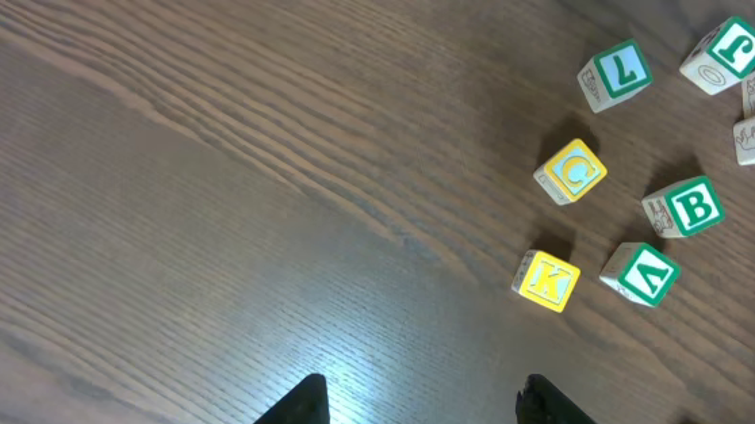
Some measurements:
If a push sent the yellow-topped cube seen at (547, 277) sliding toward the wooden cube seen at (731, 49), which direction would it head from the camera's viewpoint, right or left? Right
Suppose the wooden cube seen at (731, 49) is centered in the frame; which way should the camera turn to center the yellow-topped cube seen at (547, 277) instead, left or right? Left
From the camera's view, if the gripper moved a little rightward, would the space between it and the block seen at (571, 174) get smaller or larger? Smaller
